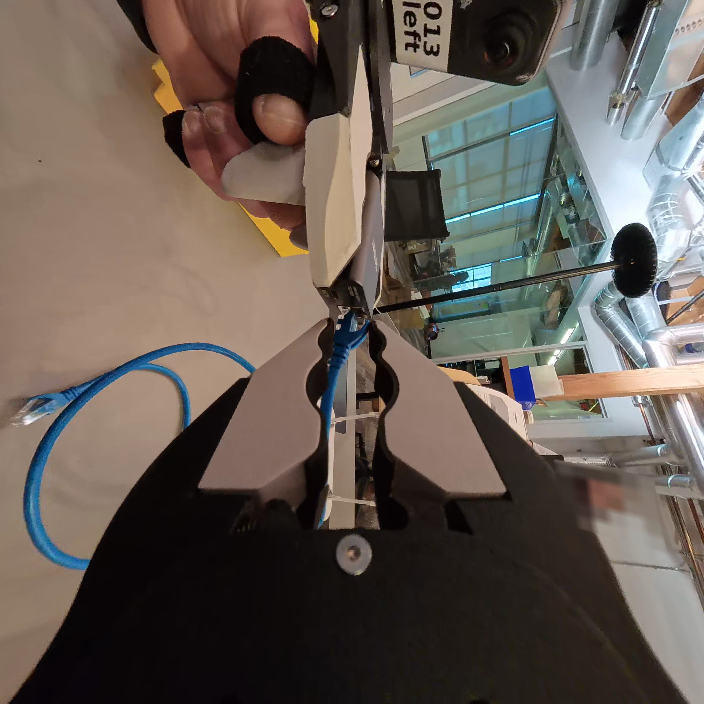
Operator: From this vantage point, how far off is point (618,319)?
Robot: 3193 millimetres
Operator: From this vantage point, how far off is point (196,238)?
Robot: 378 millimetres
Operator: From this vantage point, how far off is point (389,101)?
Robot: 161 millimetres
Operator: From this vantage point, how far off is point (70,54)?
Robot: 270 millimetres
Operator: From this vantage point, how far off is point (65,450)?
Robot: 230 millimetres
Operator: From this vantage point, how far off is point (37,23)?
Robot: 249 millimetres
